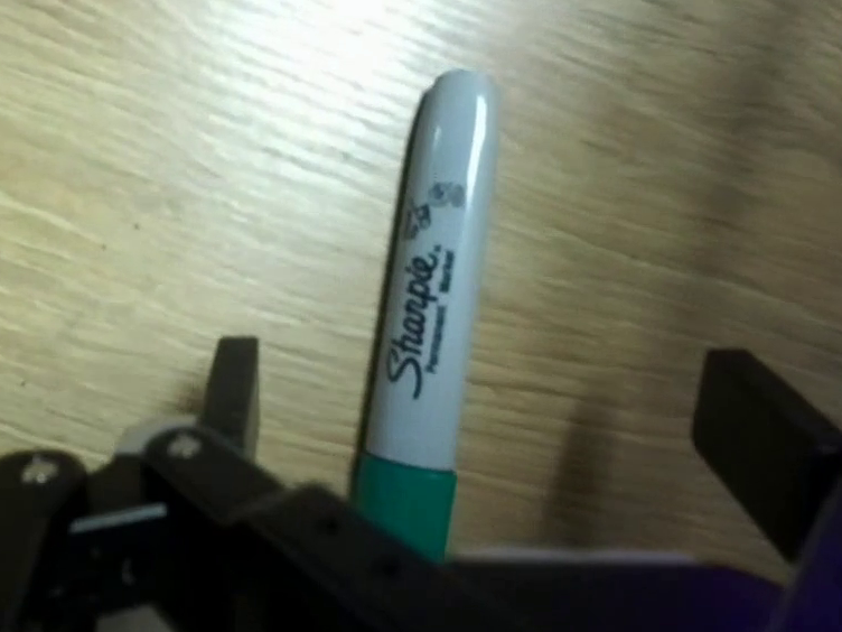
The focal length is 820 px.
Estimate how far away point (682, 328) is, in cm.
20.4
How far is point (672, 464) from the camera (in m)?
0.204
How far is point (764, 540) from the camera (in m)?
0.207
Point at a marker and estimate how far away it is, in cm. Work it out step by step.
Position in the image: (403, 496)
Endpoints: (384, 305), (472, 318)
Span in pixels = √((472 - 384)² + (318 - 305)²) = 89 px
Real span ≈ 2.0 cm
Depth = focal length · real span / span in pixels = 820 · 2.0 / 89 = 18.4 cm
